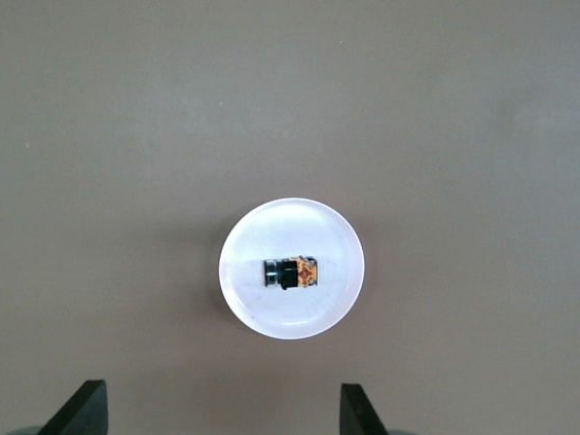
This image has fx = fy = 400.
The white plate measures 185 mm across.
